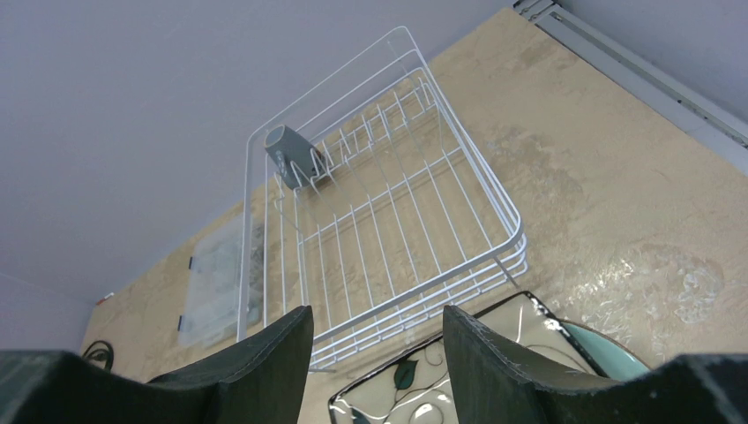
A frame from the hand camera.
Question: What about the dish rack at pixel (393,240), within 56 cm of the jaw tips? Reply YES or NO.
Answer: YES

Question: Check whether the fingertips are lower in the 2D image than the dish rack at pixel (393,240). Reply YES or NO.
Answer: YES

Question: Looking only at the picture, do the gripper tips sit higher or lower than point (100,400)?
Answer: higher

